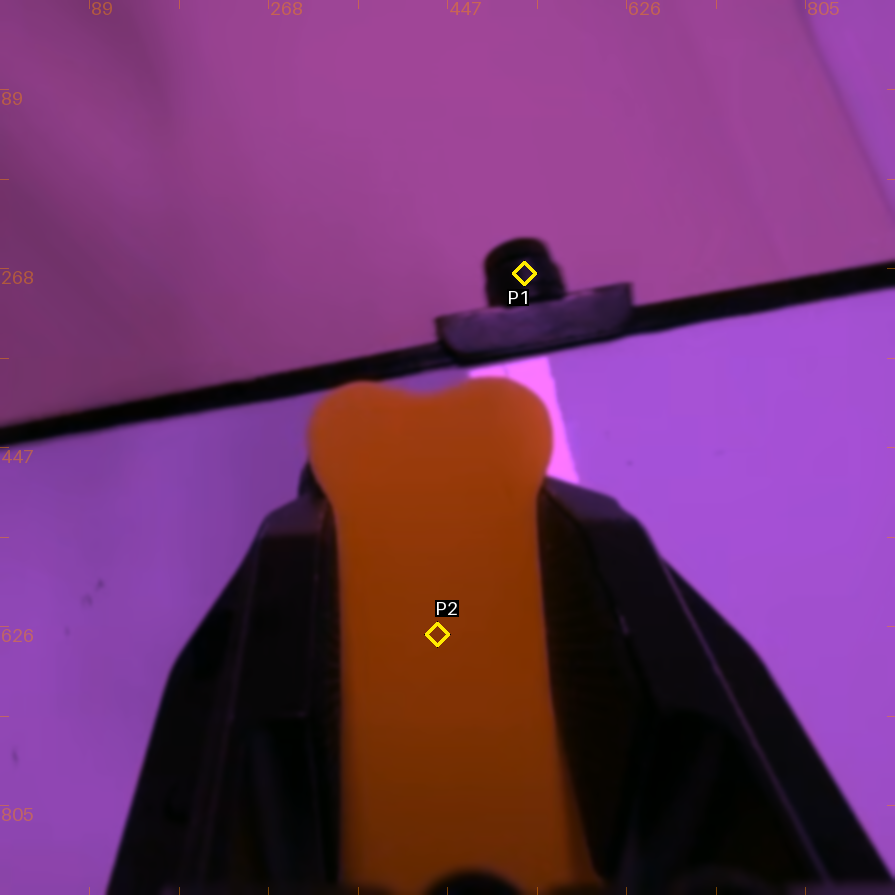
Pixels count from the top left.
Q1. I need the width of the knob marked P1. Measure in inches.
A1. 0.4 inches

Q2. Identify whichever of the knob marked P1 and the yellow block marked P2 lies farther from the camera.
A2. the knob

